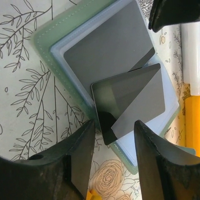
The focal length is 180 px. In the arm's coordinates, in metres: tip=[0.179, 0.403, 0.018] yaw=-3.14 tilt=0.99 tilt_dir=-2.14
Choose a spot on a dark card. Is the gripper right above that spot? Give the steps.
Dark card: pixel (103, 52)
Where the gripper would land: (110, 123)
Error right in the image ≈ -0.007 m
Error up in the image ≈ 0.058 m
Image right, in the arm's axes = (cos(yaw), sin(yaw)) = (cos(-3.14), sin(-3.14)) = (-1.000, -0.002)
Image up, in the arm's axes = (-sin(yaw), cos(yaw)) = (0.002, -1.000)
Move = error right × image right + error up × image up = -0.007 × (-1.000, -0.002) + 0.058 × (0.002, -1.000) = (0.007, -0.058) m
Target = tip + move = (0.179, 0.403) + (0.007, -0.058) = (0.186, 0.345) m
Distance to move = √(0.007² + (-0.058)²) = 0.058 m
Lined up (within 0.02 m)? 0.058 ≥ 0.02, so no
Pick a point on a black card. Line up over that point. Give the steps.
Black card: pixel (123, 98)
Where the gripper would land: (110, 123)
Error right in the image ≈ 0.015 m
Error up in the image ≈ 0.021 m
Image right, in the arm's axes = (cos(yaw), sin(yaw)) = (cos(-3.14), sin(-3.14)) = (-1.000, -0.002)
Image up, in the arm's axes = (-sin(yaw), cos(yaw)) = (0.002, -1.000)
Move = error right × image right + error up × image up = 0.015 × (-1.000, -0.002) + 0.021 × (0.002, -1.000) = (-0.015, -0.021) m
Target = tip + move = (0.179, 0.403) + (-0.015, -0.021) = (0.164, 0.382) m
Distance to move = √((-0.015)² + (-0.021)²) = 0.026 m
Lined up before moving (within 0.02 m)? 0.026 ≥ 0.02, so no
